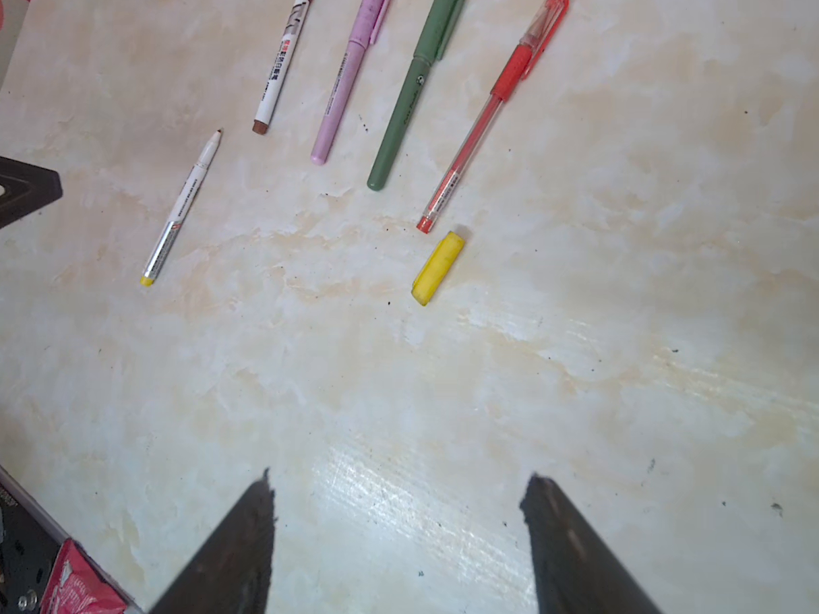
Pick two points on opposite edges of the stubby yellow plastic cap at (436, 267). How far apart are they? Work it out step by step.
Actual span: about 4.3 cm
Opposite edges: (416, 300), (459, 233)
Span in the image = sqrt((459 - 416)^2 + (300 - 233)^2) = 80 px
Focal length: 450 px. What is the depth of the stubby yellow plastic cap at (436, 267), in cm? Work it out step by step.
Distance from the camera = focal length * actual span / span in the image = 450 * 4.3 / 80 = 24.2 cm
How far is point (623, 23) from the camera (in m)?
0.24
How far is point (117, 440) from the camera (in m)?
0.35
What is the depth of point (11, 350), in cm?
43.6
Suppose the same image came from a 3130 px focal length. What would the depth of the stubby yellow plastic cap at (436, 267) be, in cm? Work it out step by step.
Distance from the camera = focal length * actual span / span in the image = 3130 * 4.3 / 80 = 168.2 cm
